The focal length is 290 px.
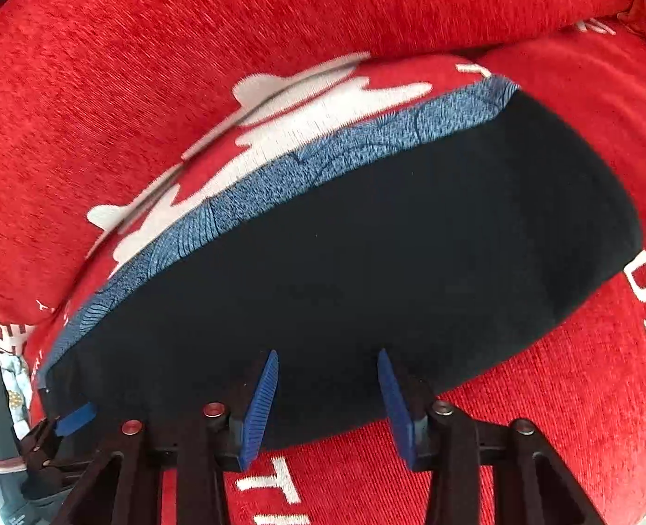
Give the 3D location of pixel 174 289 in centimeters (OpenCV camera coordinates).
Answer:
(-10.2, 1.7, 17.7)

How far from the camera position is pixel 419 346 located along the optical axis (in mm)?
114

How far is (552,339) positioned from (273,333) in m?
0.142

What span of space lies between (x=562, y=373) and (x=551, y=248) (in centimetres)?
6.2

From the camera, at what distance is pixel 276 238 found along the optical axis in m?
0.157

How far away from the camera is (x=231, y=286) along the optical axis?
15.9 centimetres

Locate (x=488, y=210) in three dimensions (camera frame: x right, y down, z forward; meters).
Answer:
(0.078, -0.026, 0.119)

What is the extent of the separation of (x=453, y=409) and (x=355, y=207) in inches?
4.18

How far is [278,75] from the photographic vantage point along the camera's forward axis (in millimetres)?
199

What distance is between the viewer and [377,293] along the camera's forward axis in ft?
0.420

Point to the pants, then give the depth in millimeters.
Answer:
(357, 254), 137 millimeters

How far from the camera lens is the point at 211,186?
22.6 cm

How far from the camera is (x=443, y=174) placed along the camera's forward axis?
0.436 feet

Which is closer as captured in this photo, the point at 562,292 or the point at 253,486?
the point at 562,292

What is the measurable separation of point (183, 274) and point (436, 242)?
0.157m

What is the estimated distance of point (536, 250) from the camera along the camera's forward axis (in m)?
0.104

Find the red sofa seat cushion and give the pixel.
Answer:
(566, 408)

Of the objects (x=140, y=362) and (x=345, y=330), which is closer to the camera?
(x=345, y=330)

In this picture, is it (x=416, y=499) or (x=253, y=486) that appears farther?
(x=253, y=486)
